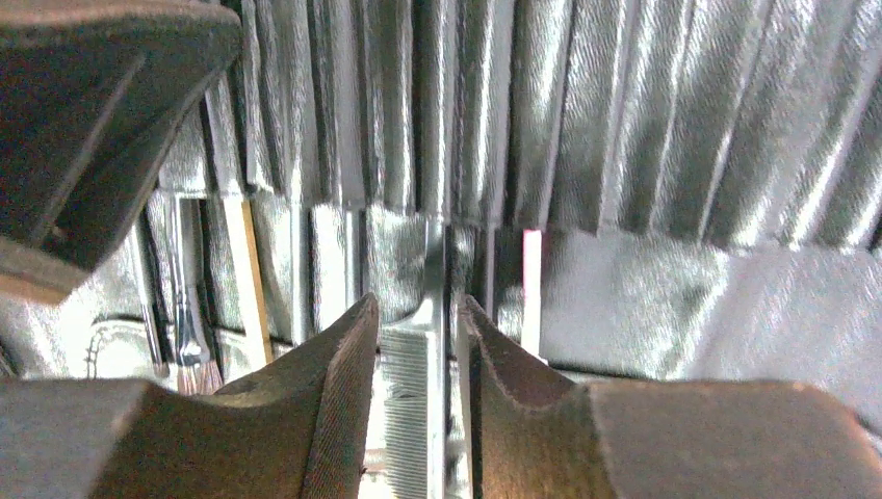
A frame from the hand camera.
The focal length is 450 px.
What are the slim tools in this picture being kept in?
They are tucked into the narrow slots of a shiny, dark grey or silvery holder that looks like a tool roll or case.
What direction, left or right, puts the gripper in line with the case at (645, 125)?
right
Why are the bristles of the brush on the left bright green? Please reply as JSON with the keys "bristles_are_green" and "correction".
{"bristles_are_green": false, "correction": "The brush's bristles are a brownish colour, not bright green."}
Within 1.5 centimeters, is the end effector aimed at the pink stick at (532, 276)?
no
How far to go forward till I'm level with the case at (645, 125)? Give it in cm.
~2 centimeters
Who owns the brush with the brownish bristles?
I can't tell who owns the brush from this photo.
